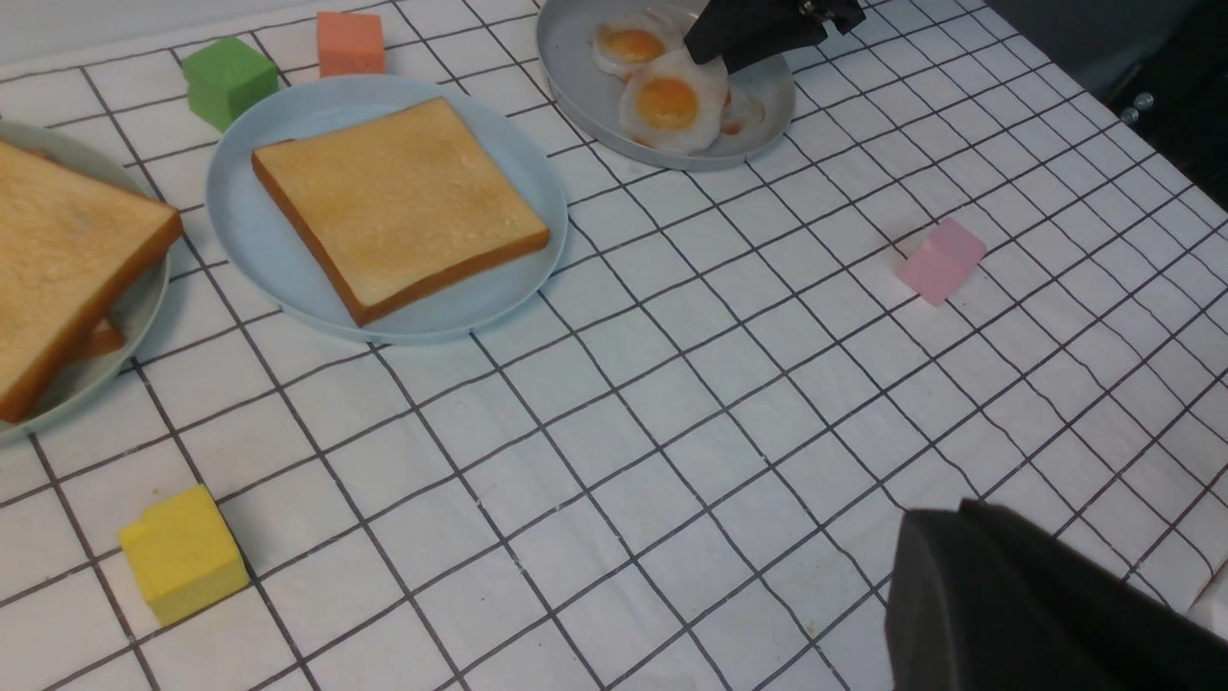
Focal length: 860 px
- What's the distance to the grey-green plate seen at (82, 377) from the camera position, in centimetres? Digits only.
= 39.8
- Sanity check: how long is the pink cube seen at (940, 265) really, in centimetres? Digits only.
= 5.4
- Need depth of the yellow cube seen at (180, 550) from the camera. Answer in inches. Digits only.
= 13.2
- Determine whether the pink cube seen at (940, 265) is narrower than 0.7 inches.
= No
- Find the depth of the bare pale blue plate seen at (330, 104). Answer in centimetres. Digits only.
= 52.8
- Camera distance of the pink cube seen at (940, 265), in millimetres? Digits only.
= 583
